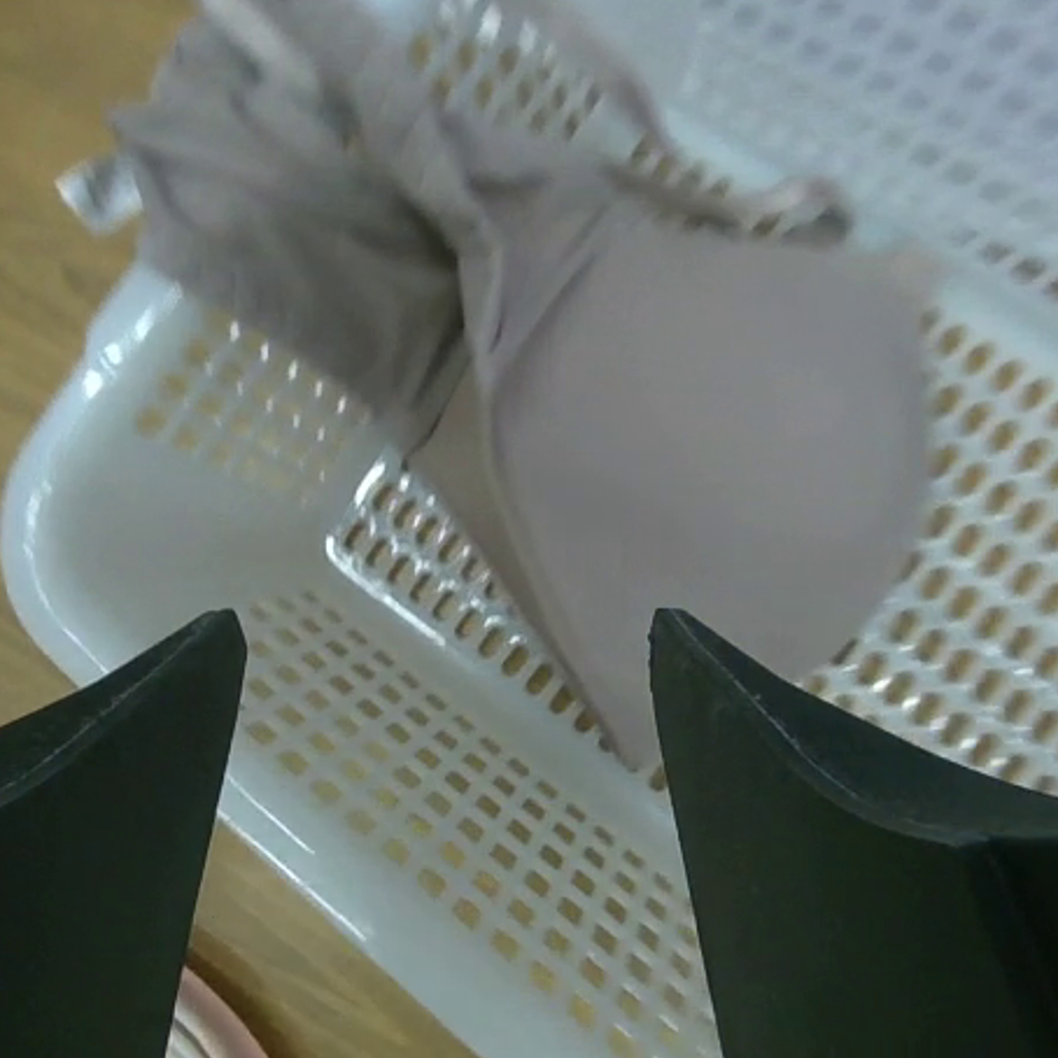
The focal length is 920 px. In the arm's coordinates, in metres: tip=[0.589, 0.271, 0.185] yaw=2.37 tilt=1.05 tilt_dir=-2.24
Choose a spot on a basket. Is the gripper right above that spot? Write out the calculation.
Basket: at (1003, 103)
Spot straight below the gripper: (537, 647)
Gap right in the image ≈ 0.128 m
Gap up in the image ≈ 0.133 m
Image right, in the arm's axes = (cos(yaw), sin(yaw)) = (cos(2.37), sin(2.37)) = (-0.717, 0.697)
Image up, in the arm's axes = (-sin(yaw), cos(yaw)) = (-0.697, -0.717)
Move = gap right * image right + gap up * image up = 0.128 * (-0.717, 0.697) + 0.133 * (-0.697, -0.717) = (-0.184, -0.006) m
Goal = tip + move = (0.589, 0.271) + (-0.184, -0.006) = (0.405, 0.265) m
Length of the move = sqrt((-0.184)^2 + (-0.006)^2) = 0.184 m
Lined up (within 0.02 m)? 0.184 >= 0.02, so no
